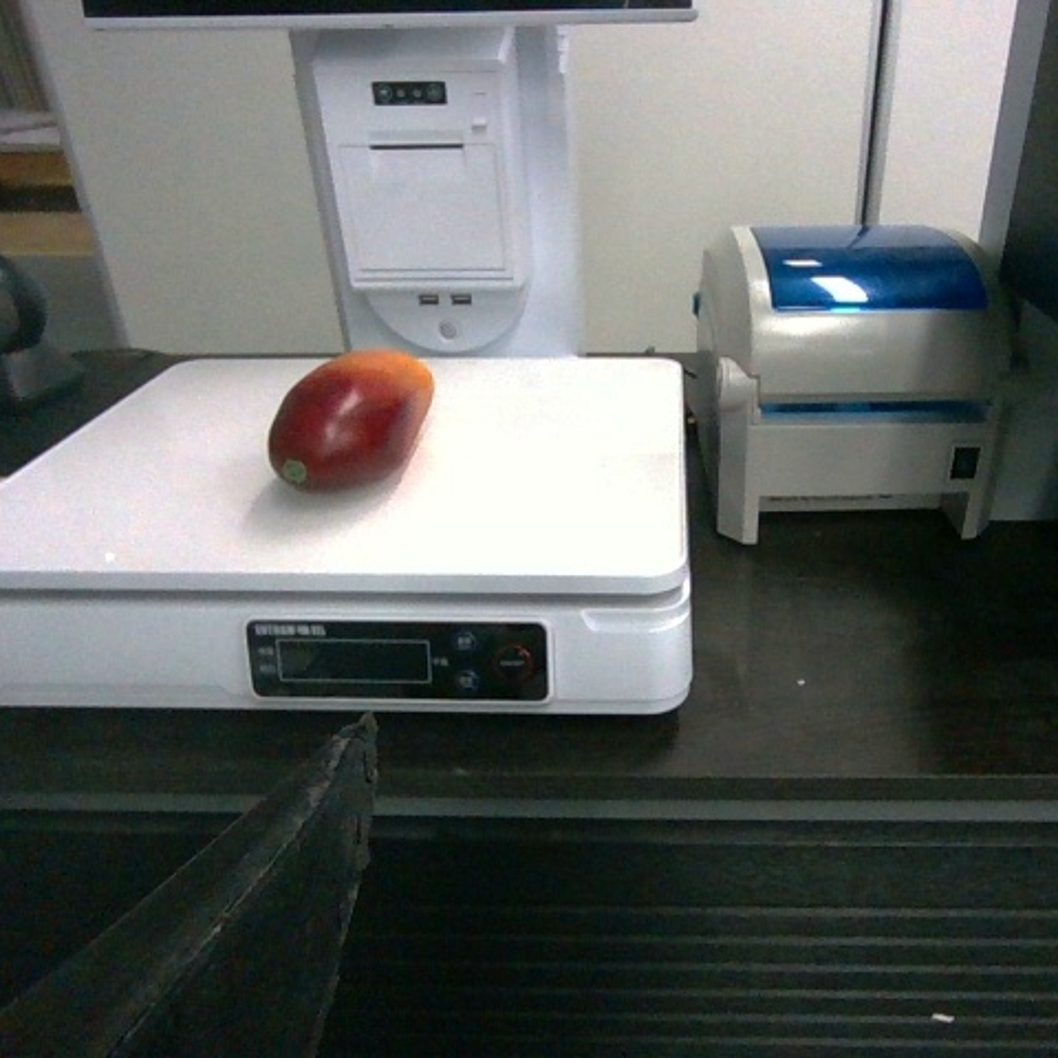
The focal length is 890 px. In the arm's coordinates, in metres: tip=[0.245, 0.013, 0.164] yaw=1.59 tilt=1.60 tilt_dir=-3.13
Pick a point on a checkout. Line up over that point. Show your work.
Checkout: at (807, 929)
Spot straight below the gripper: below the picture
Error right in the picture: about 0.067 m
Error up in the picture: about 0.210 m
Picture right, in the arm's axes = (cos(yaw), sin(yaw)) = (cos(1.59), sin(1.59)) = (-0.019, 1.000)
Picture up, in the arm's axes = (-sin(yaw), cos(yaw)) = (-1.000, -0.019)
Move = error right * picture right + error up * picture up = 0.067 * (-0.019, 1.000) + 0.210 * (-1.000, -0.019) = (-0.211, 0.063) m
New position = tip + move = (0.245, 0.013) + (-0.211, 0.063) = (0.034, 0.076) m
Length of the move = sqrt((-0.211)^2 + 0.063^2) = 0.220 m
Lined up before moving (within 0.02 m)? 0.220 >= 0.02, so no
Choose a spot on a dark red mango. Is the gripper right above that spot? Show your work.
Dark red mango: at (349, 422)
Spot straight below the gripper: below the picture
Error right in the picture: about -0.150 m
Error up in the picture: about 0.304 m
Picture right, in the arm's axes = (cos(yaw), sin(yaw)) = (cos(1.59), sin(1.59)) = (-0.019, 1.000)
Picture up, in the arm's axes = (-sin(yaw), cos(yaw)) = (-1.000, -0.019)
Move = error right * picture right + error up * picture up = -0.150 * (-0.019, 1.000) + 0.304 * (-1.000, -0.019) = (-0.301, -0.156) m
New position = tip + move = (0.245, 0.013) + (-0.301, -0.156) = (-0.056, -0.143) m
Length of the move = sqrt((-0.301)^2 + (-0.156)^2) = 0.339 m
Lined up (within 0.02 m)? 0.339 >= 0.02, so no
